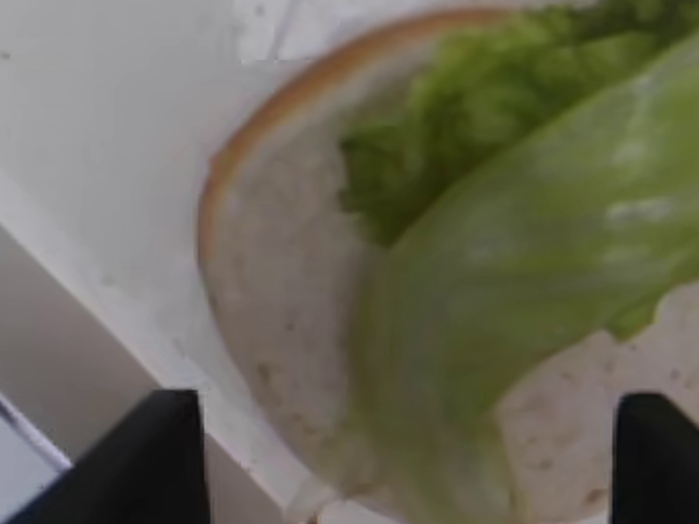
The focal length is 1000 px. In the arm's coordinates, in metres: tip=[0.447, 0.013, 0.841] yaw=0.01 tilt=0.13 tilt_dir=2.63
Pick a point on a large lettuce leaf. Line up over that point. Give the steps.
Large lettuce leaf: at (500, 81)
Spot straight below the gripper: (434, 342)
Gap right in the image: about 0.008 m
Gap up in the image: about 0.039 m
Image right, in the arm's axes = (cos(yaw), sin(yaw)) = (cos(0.01), sin(0.01)) = (1.000, 0.010)
Image up, in the arm's axes = (-sin(yaw), cos(yaw)) = (-0.010, 1.000)
Move = gap right * image right + gap up * image up = 0.008 * (1.000, 0.010) + 0.039 * (-0.010, 1.000) = (0.008, 0.039) m
New position = tip + move = (0.447, 0.013) + (0.008, 0.039) = (0.455, 0.052) m
Length of the move = sqrt(0.008^2 + 0.039^2) = 0.040 m
Lined up to begin with (within 0.02 m)? 0.040 >= 0.02, so no
